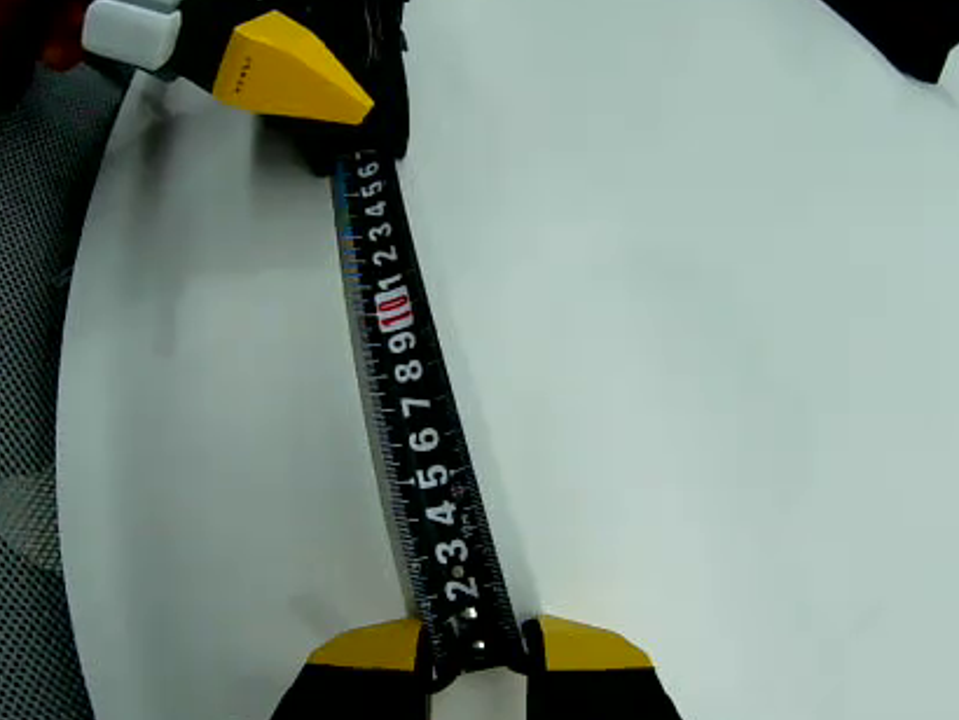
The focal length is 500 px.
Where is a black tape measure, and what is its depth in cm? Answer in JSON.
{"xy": [431, 492], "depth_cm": 11.8}
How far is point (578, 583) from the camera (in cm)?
13.1
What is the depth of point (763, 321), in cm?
15.7
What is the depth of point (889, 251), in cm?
17.0
